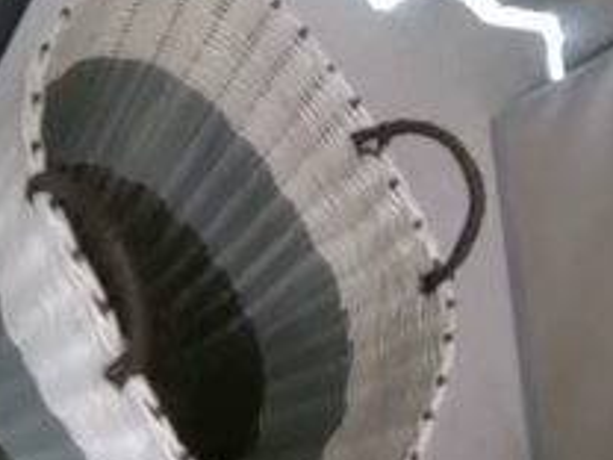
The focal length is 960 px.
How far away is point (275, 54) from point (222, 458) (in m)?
0.41

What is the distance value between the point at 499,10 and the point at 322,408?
104.4cm

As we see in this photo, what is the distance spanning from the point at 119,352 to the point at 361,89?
93.2 cm

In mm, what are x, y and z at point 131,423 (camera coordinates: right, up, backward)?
(-121, -131, -638)

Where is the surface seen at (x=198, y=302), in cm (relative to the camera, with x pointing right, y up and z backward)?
(-12.1, -7.9, -104.6)

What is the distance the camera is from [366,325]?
2.889 ft

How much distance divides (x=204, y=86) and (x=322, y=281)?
8.59 inches

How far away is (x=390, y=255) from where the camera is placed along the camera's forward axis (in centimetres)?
85.0

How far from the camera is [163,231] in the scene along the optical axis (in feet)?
3.41

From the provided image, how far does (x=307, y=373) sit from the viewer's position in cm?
94.6

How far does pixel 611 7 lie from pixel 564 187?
0.40 meters

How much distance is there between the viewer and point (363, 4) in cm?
155.9

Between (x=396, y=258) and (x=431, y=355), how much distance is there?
9.9cm

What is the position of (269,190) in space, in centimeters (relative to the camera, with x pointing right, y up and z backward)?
(-3.9, 3.9, -94.3)

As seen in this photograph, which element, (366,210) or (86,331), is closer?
(86,331)

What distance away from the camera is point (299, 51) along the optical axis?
839mm

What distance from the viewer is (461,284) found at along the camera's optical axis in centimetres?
144.9

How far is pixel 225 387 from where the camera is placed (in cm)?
102.1

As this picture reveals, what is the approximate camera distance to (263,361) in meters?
1.01

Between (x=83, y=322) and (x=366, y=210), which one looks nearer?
(x=83, y=322)
